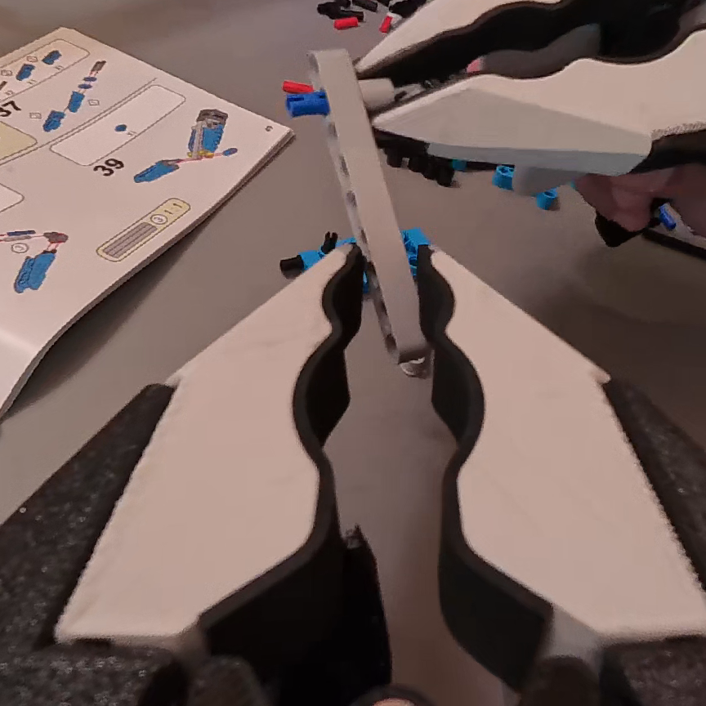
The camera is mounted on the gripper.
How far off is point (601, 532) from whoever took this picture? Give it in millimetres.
72 mm, roughly.
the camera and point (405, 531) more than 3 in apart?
yes
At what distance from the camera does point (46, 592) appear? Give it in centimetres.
It's about 7 cm away.
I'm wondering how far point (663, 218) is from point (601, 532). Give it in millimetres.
That's roughly 302 mm.
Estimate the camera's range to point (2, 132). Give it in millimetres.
It's about 269 mm away.
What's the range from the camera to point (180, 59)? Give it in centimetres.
Its depth is about 33 cm.
